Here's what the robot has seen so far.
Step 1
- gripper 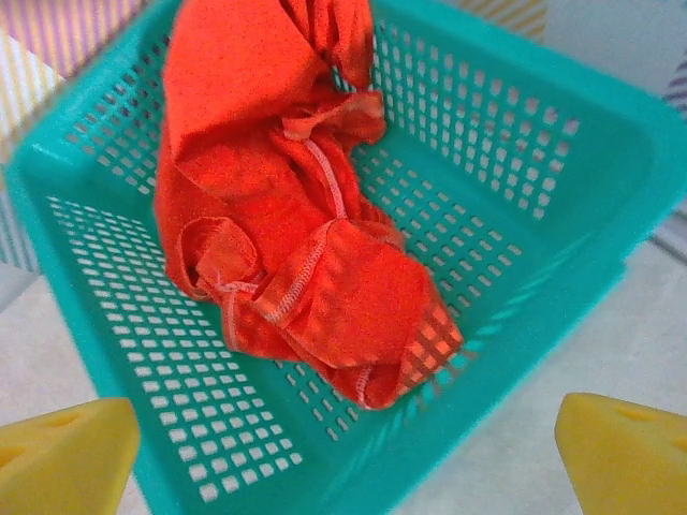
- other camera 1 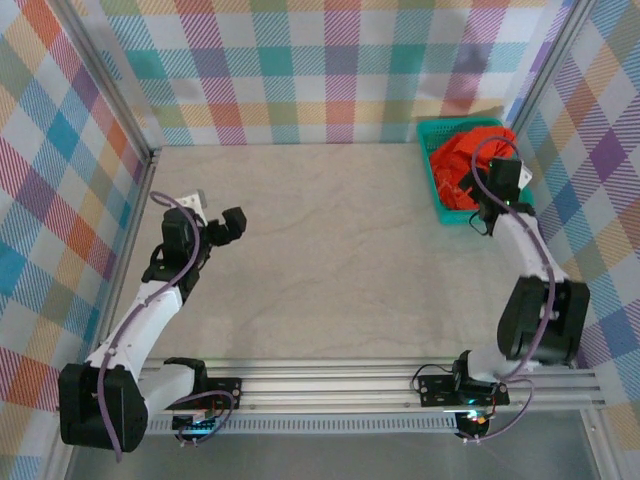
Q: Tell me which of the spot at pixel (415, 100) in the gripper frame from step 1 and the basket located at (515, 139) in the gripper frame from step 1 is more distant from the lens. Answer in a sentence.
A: Comparing the basket located at (515, 139) in the gripper frame from step 1 and the spot at pixel (415, 100) in the gripper frame from step 1, the more distant object is the spot at pixel (415, 100) in the gripper frame from step 1.
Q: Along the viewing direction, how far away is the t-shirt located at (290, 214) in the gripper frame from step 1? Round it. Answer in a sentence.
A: The z-distance from the camera to the t-shirt located at (290, 214) in the gripper frame from step 1 is 30 centimeters.
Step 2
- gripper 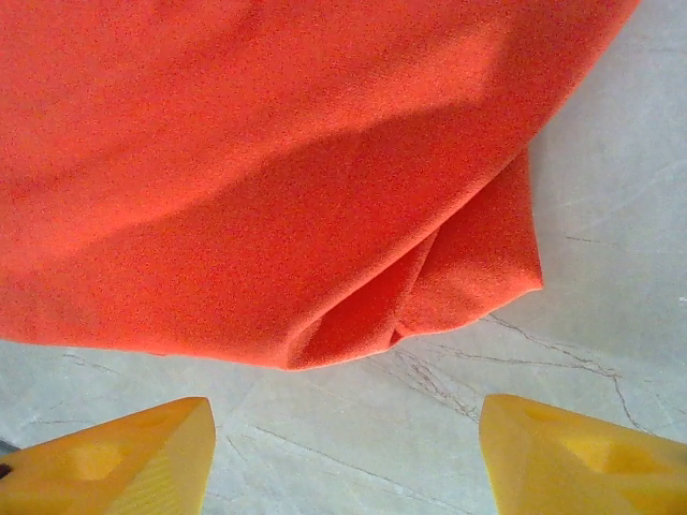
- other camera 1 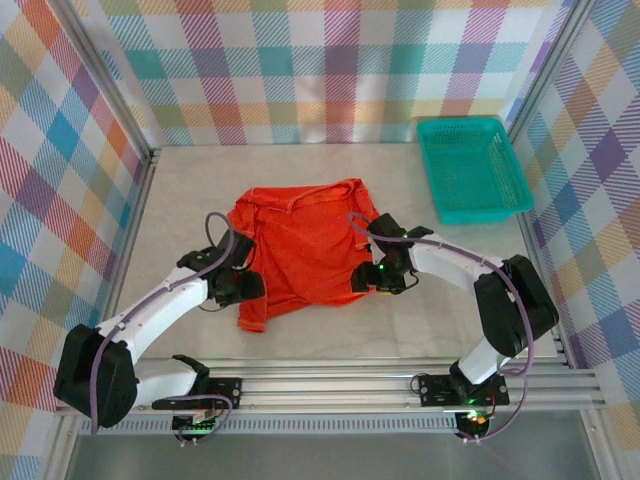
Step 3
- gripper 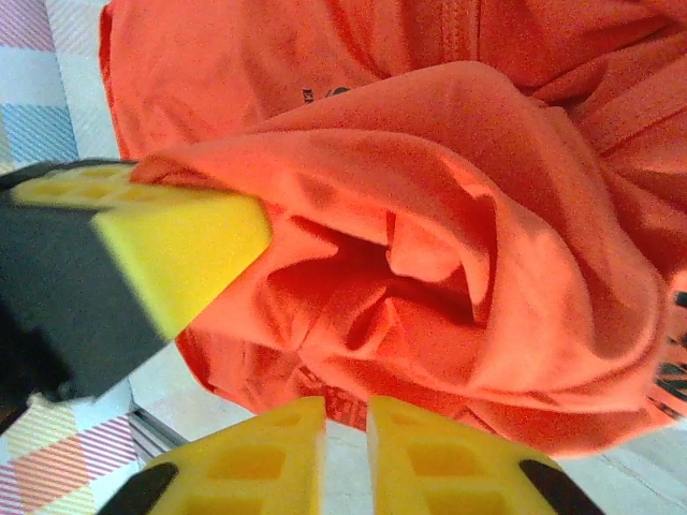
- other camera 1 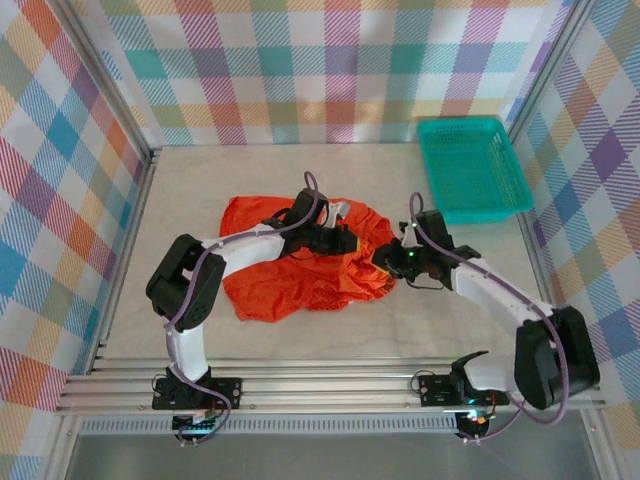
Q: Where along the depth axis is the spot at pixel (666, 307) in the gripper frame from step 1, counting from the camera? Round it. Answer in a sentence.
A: The camera depth at the spot at pixel (666, 307) in the gripper frame from step 1 is 23 centimeters.
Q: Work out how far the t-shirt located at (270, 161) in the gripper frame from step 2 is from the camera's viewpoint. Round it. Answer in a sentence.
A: The image puts the t-shirt located at (270, 161) in the gripper frame from step 2 at a depth of 11 centimeters.
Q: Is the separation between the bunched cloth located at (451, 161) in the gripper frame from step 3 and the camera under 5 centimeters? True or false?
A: False.
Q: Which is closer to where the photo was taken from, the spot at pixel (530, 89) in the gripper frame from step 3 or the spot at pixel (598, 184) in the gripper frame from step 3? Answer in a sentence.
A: Of the spot at pixel (530, 89) in the gripper frame from step 3 and the spot at pixel (598, 184) in the gripper frame from step 3, the camera is closer to the spot at pixel (598, 184) in the gripper frame from step 3.
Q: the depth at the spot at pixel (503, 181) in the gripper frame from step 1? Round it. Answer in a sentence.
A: Relative to the camera, the spot at pixel (503, 181) in the gripper frame from step 1 sits at a depth of 25 centimeters.
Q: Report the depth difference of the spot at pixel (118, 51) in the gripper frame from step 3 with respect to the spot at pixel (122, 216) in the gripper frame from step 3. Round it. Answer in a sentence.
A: Along the depth axis, the spot at pixel (118, 51) in the gripper frame from step 3 lies beyond the spot at pixel (122, 216) in the gripper frame from step 3 by 30 centimeters.
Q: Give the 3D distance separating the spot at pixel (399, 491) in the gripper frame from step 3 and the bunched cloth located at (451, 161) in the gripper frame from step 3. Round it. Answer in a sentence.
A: The vector from the spot at pixel (399, 491) in the gripper frame from step 3 to the bunched cloth located at (451, 161) in the gripper frame from step 3 has a length of 8 centimeters.
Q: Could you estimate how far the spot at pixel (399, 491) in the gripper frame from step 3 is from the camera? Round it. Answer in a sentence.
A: The spot at pixel (399, 491) in the gripper frame from step 3 sits 6 centimeters from the camera.
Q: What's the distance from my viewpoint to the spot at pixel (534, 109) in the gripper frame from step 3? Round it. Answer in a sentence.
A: By my estimate, the spot at pixel (534, 109) in the gripper frame from step 3 is 11 centimeters from the camera.
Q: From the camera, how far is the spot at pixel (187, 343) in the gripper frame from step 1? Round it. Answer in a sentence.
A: The distance between the lens and the spot at pixel (187, 343) in the gripper frame from step 1 is 27 centimeters.
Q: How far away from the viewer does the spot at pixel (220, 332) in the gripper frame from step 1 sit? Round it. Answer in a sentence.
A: The estimated depth of the spot at pixel (220, 332) in the gripper frame from step 1 from the camera is 30 centimeters.
